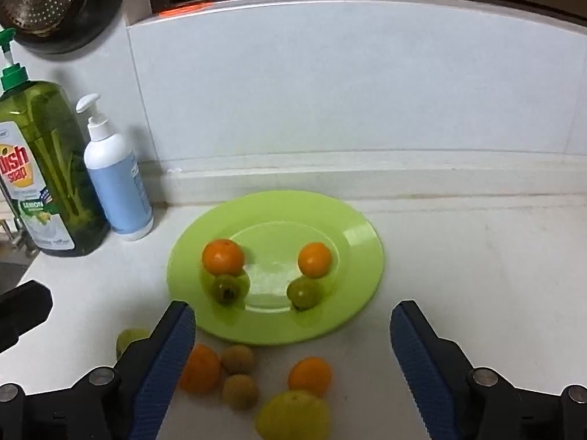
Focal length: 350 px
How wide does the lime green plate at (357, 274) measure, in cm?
roughly 21.9 centimetres
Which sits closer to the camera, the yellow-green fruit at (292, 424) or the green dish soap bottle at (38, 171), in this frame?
the yellow-green fruit
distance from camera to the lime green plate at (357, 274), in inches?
roughly 13.1 inches
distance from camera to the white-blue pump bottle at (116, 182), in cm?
roughly 36.7 centimetres
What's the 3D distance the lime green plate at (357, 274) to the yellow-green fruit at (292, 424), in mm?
roughly 169 millimetres
